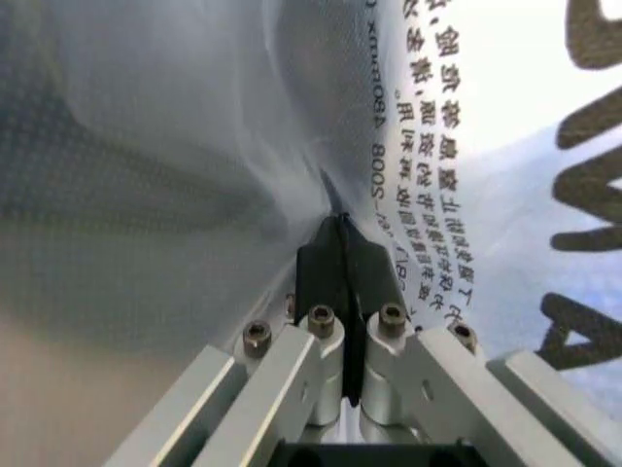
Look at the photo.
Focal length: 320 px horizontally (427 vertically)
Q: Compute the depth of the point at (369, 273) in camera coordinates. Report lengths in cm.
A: 11.1 cm.
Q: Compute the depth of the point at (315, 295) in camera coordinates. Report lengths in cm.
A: 10.3 cm.
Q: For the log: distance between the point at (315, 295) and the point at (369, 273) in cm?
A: 2.1 cm.
